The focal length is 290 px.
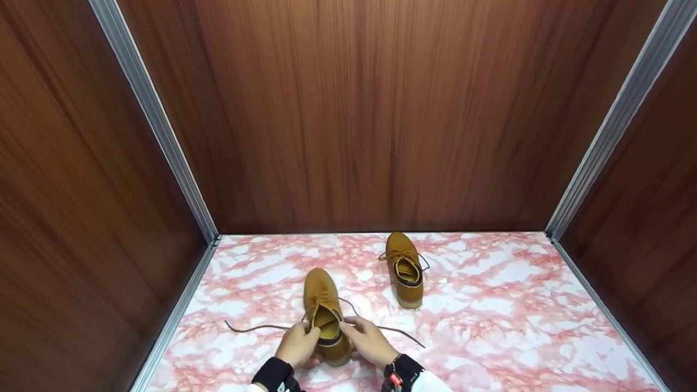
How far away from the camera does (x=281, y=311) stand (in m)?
0.778

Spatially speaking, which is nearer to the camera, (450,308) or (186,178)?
(450,308)

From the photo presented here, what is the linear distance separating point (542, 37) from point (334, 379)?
89.9cm

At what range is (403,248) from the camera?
2.875 ft

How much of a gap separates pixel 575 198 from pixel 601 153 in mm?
155

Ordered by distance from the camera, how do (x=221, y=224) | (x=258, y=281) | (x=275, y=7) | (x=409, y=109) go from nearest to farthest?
(x=275, y=7) < (x=409, y=109) < (x=258, y=281) < (x=221, y=224)

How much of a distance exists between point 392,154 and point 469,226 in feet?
1.306

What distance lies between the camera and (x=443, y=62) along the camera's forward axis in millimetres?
682

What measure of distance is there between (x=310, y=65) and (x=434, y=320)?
0.710 meters

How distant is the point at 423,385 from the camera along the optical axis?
0.507 meters

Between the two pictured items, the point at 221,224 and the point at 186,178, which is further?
the point at 221,224

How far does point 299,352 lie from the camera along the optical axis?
0.573 meters

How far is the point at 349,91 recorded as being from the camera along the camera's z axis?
28.83 inches

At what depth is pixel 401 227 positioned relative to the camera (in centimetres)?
100.3

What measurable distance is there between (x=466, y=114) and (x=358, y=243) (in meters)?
0.505

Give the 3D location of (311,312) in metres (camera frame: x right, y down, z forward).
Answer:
(-0.076, 0.273, 0.689)

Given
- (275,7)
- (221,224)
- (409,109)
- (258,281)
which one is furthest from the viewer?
(221,224)

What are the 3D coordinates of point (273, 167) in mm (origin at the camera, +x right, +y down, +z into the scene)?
(-214, -97, 885)

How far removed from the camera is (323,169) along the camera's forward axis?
2.887 feet

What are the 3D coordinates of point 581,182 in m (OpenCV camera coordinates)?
(0.712, -0.047, 0.853)

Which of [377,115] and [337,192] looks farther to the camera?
[337,192]

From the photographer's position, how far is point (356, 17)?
2.072ft

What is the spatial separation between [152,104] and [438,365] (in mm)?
946
